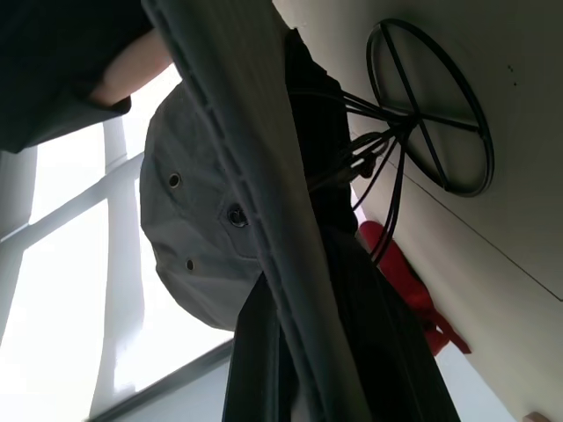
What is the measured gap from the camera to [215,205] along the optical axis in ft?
0.38

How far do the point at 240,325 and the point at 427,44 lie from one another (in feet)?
0.51

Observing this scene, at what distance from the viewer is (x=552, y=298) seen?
0.20m

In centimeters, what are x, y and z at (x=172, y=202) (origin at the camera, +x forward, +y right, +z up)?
(13.3, -4.2, 0.4)

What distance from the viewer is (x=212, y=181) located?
114 millimetres

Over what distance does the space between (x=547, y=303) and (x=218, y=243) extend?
0.20m

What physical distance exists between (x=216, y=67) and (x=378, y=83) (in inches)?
8.45

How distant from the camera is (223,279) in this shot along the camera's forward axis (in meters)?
0.12

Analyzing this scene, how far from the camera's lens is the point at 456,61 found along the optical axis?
15.2 cm

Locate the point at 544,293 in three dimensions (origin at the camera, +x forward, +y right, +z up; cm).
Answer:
(20.0, 15.4, -4.7)

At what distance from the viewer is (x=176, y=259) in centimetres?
13.9

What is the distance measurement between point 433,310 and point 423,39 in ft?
1.51

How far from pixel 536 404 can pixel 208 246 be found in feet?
1.35

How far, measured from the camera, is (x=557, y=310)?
0.20m

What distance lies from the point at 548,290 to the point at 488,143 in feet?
0.33

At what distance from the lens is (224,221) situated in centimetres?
11.4

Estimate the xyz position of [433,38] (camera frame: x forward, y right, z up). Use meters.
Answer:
(0.158, 0.070, 0.081)

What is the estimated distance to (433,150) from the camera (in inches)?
8.53
